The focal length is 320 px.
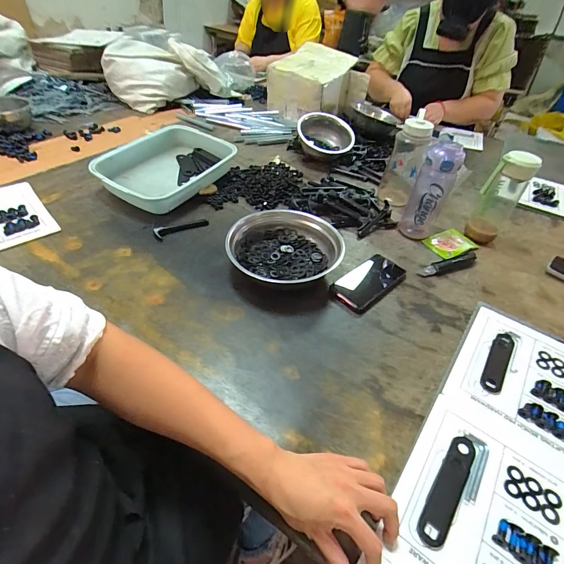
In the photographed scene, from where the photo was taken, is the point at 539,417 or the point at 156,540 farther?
the point at 539,417

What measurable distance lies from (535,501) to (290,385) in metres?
0.324

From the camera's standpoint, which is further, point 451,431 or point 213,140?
point 213,140

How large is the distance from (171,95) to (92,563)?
1348 millimetres

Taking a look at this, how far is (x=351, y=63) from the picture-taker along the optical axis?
1.189m

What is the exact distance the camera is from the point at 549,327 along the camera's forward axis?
604mm

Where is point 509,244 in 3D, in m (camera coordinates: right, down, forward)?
(0.554, -0.091, 0.790)

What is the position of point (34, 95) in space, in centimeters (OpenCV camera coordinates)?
(-89.2, -67.3, 117.2)

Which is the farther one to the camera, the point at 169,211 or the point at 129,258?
the point at 169,211

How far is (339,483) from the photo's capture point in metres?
0.336

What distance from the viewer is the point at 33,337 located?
0.285 meters

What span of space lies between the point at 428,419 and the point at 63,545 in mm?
423

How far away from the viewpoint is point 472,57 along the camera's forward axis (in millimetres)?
1291

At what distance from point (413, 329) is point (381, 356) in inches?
3.52

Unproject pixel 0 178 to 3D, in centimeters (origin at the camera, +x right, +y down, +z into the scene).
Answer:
(-70.7, -25.9, 81.4)

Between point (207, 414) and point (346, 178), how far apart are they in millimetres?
815

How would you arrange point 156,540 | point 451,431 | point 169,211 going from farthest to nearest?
point 169,211
point 451,431
point 156,540

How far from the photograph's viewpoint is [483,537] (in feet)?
1.171

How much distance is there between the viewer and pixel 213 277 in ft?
2.053

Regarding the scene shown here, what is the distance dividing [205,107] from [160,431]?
1.203 meters

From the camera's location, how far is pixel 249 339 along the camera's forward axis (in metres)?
0.531

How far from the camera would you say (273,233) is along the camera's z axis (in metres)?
0.698

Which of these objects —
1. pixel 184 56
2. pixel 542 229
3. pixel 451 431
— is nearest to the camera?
pixel 451 431
